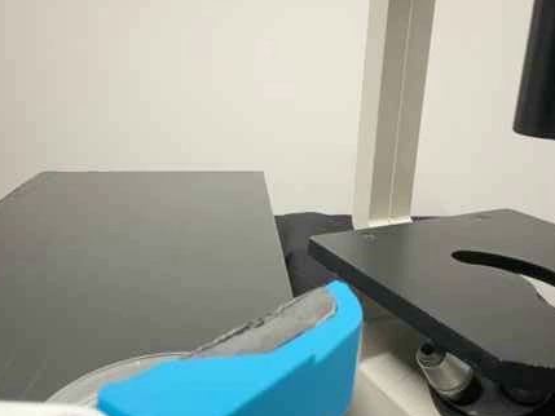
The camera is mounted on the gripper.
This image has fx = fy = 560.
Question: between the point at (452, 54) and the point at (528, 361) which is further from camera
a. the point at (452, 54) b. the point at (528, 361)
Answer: a

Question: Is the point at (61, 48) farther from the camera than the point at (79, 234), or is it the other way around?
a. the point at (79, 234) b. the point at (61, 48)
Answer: b

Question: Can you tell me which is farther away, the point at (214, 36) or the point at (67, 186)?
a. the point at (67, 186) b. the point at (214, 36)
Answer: b

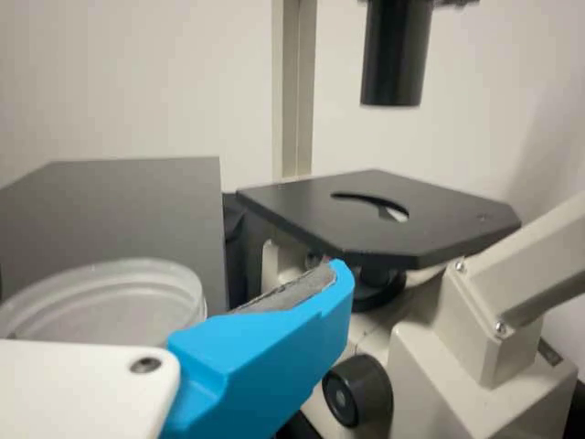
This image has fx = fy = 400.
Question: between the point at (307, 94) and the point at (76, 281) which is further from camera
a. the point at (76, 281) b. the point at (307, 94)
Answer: b

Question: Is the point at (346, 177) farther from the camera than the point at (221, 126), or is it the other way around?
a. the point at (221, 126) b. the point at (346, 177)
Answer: a

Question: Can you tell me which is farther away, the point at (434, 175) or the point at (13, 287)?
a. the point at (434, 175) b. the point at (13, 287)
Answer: a

